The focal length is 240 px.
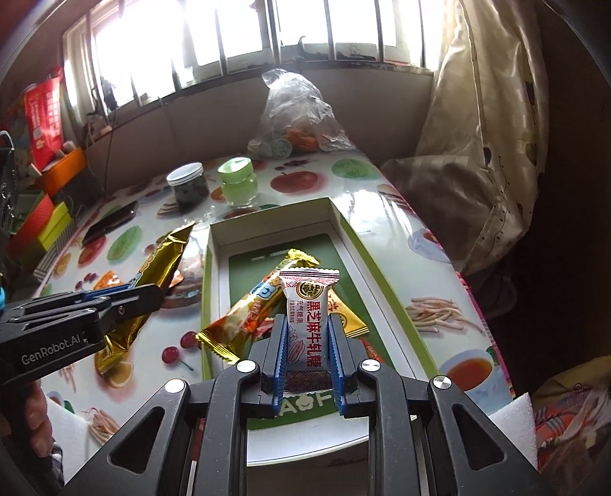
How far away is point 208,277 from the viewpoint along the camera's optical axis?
0.690 ft

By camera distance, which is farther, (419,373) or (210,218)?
(210,218)

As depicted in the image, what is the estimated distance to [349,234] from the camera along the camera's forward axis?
235 millimetres

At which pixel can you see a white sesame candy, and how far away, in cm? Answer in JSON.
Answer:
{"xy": [307, 309], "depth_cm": 11.6}

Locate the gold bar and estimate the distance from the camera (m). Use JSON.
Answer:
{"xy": [252, 309], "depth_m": 0.171}

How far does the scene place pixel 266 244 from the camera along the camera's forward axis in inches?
10.91

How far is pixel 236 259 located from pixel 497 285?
0.659 meters

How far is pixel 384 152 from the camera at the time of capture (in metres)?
0.610

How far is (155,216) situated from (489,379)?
52.8 centimetres

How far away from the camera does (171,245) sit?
0.160 metres

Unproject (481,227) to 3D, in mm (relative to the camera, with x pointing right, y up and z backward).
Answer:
(415, 75, -434)

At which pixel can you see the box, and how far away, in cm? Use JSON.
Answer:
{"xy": [267, 225], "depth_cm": 27.9}

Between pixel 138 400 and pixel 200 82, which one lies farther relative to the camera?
pixel 200 82

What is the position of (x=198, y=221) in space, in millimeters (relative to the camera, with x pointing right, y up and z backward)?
(-166, 61, -340)

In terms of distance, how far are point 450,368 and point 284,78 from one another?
524mm

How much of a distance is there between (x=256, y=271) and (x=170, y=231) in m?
0.193

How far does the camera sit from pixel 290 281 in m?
0.128

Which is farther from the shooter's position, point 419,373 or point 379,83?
point 379,83

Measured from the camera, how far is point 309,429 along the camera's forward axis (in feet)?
0.437

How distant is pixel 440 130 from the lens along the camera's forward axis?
50.0 centimetres
